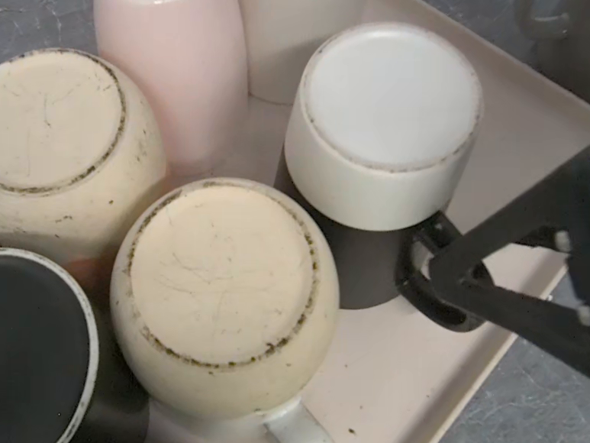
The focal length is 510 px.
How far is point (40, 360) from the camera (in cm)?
16.8
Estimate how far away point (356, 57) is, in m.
0.200
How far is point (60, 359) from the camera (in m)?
0.168
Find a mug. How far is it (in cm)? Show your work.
Pixel: (224, 282)
Endpoints: (121, 347), (331, 338)
Span in pixels = √((331 - 121)² + (347 - 338)²) = 210 px
Physical span ≈ 7.3 cm
Distance from the camera = focal length × physical span / span in pixels = 510 × 7.3 / 210 = 17.7 cm
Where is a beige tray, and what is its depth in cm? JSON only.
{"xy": [402, 372], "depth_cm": 25.6}
